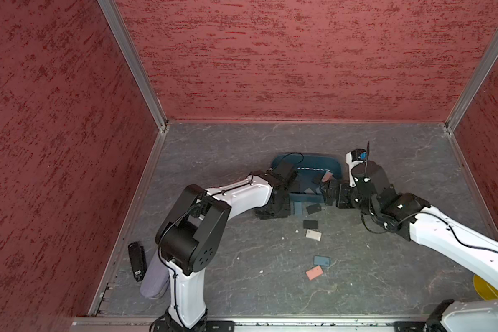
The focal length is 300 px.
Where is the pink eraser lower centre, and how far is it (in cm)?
(316, 271), 85.4 cm
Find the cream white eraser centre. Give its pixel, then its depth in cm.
(312, 233), 92.7 cm
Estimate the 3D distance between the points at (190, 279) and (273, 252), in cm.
38.6
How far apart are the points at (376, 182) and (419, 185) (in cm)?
51.9
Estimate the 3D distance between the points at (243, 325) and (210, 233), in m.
0.419
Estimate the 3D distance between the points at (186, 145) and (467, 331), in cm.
101.2
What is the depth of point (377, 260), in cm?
88.3
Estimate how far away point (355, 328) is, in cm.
77.5
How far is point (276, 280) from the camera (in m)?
0.846
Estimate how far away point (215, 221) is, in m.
0.510
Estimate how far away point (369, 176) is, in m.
0.613
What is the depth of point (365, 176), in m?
0.622
